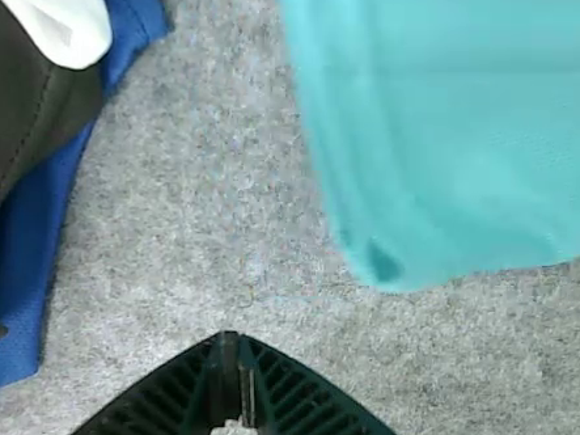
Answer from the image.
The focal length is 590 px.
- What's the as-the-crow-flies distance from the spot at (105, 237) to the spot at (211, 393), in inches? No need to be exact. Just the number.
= 3
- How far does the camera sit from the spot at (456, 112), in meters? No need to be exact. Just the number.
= 0.16
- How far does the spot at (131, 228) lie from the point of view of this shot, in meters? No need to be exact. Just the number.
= 0.17
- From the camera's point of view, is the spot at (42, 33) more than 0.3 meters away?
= Nope
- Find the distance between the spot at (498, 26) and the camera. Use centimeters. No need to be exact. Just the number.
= 15
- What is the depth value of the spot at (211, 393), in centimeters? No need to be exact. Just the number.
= 11
